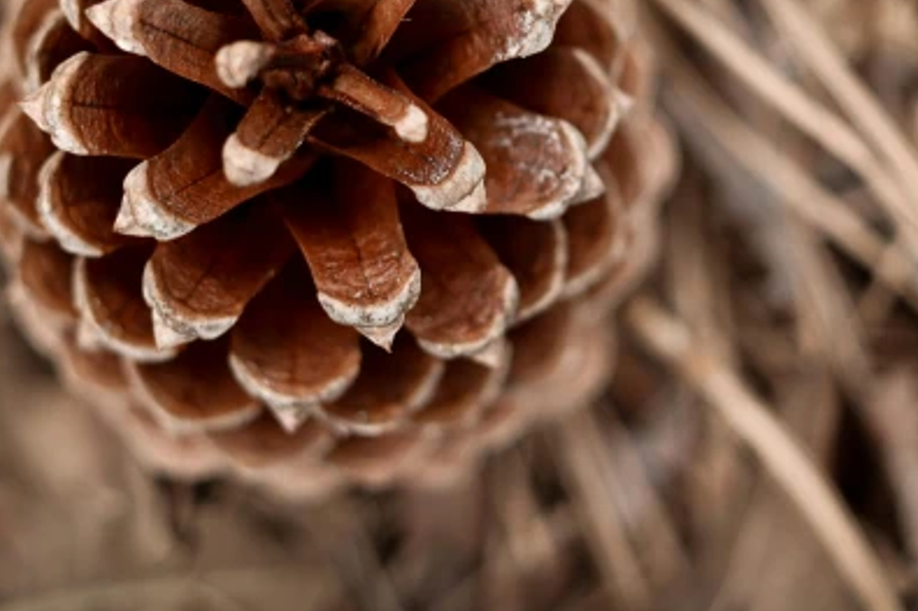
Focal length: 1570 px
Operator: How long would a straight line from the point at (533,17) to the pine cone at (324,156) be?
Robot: about 1.1 inches
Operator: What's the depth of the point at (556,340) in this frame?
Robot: about 6.2 inches
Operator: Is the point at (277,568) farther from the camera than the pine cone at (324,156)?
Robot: yes
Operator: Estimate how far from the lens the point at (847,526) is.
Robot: about 7.3 inches
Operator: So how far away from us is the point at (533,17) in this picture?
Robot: about 5.3 inches
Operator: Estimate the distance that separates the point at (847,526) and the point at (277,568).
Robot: about 2.7 inches
